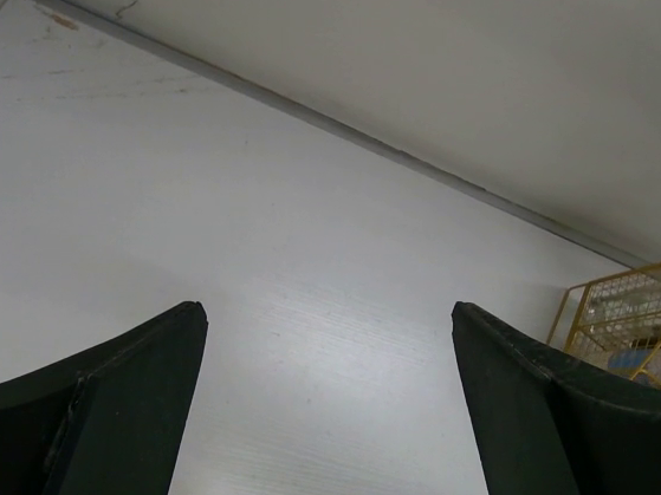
Operator: If you stretched a string from the rack at (x=645, y=307) straight to the spot at (x=350, y=233), how long would it be (inches)?
Robot: 14.9 inches
Operator: Need to know how much deeper the spot at (x=407, y=103) is than the spot at (x=213, y=447). Give it in inches.
Robot: 4.0 inches
Operator: How much more depth does the rack at (x=645, y=307) have than the spot at (x=607, y=10) (inches)?
Robot: 6.2 inches
